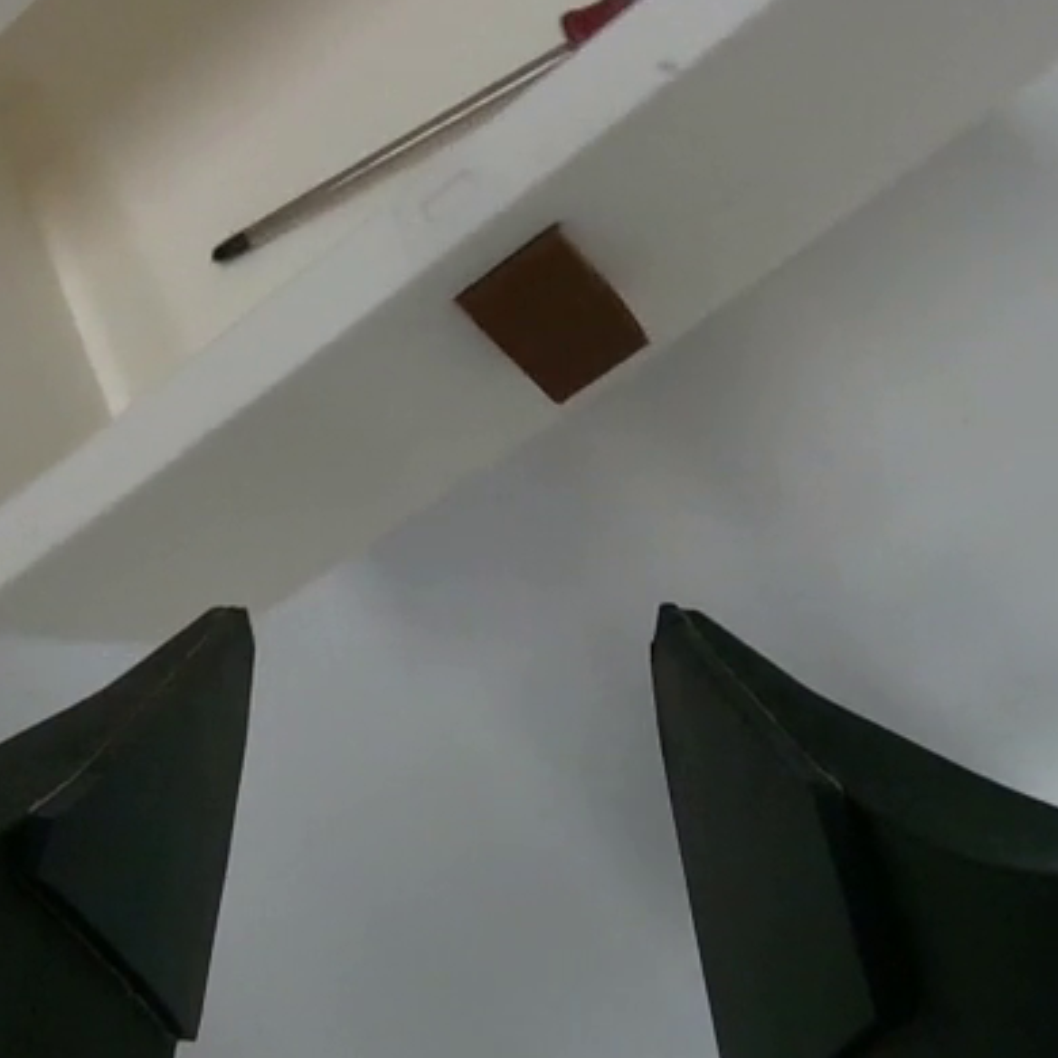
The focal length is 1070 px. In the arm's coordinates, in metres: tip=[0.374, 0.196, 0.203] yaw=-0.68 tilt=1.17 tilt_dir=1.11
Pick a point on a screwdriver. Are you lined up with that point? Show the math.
Screwdriver: at (440, 120)
Where the gripper would land if lowered vertically: (766, 710)
Offset right in the picture ≈ -0.030 m
Offset up in the picture ≈ 0.124 m
Picture right, in the arm's axes = (cos(yaw), sin(yaw)) = (cos(-0.68), sin(-0.68)) = (0.778, -0.629)
Picture up, in the arm's axes = (-sin(yaw), cos(yaw)) = (0.629, 0.778)
Move = offset right * picture right + offset up * picture up = -0.030 * (0.778, -0.629) + 0.124 * (0.629, 0.778) = (0.055, 0.115) m
Goal = tip + move = (0.374, 0.196) + (0.055, 0.115) = (0.429, 0.311) m
Distance to move = sqrt(0.055^2 + 0.115^2) = 0.127 m
Lined up (within 0.02 m)? 0.127 >= 0.02, so no
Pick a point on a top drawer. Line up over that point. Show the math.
Top drawer: at (139, 432)
Where the gripper would land if lowered vertically: (766, 710)
Offset right in the picture ≈ -0.058 m
Offset up in the picture ≈ 0.038 m
Picture right, in the arm's axes = (cos(yaw), sin(yaw)) = (cos(-0.68), sin(-0.68)) = (0.778, -0.629)
Picture up, in the arm's axes = (-sin(yaw), cos(yaw)) = (0.629, 0.778)
Move = offset right * picture right + offset up * picture up = -0.058 * (0.778, -0.629) + 0.038 * (0.629, 0.778) = (-0.021, 0.066) m
Goal = tip + move = (0.374, 0.196) + (-0.021, 0.066) = (0.353, 0.262) m
Distance to move = sqrt((-0.021)^2 + 0.066^2) = 0.069 m
Lined up before the move (within 0.02 m)? 0.069 >= 0.02, so no
